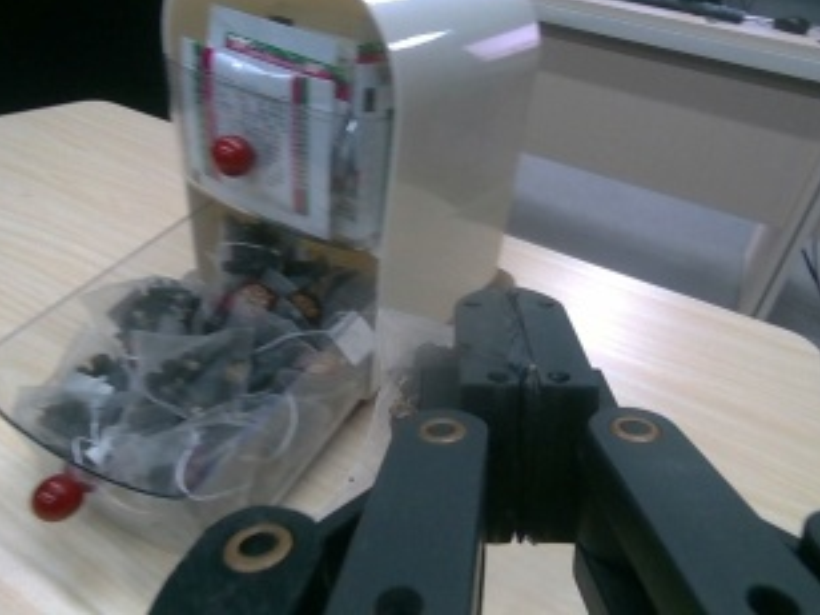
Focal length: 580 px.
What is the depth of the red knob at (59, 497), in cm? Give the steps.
Physical size ≈ 1.6 cm
Edge pixels: (43, 481), (73, 511)
Size in the image = √((73 − 43)² + (511 − 481)²) = 42 px
Distance = focal length × physical size ÷ size in the image = 580 × 1.6 ÷ 42 = 22.1 cm
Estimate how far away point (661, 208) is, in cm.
224.2
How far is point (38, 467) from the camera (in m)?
0.263
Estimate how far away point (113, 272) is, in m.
0.272
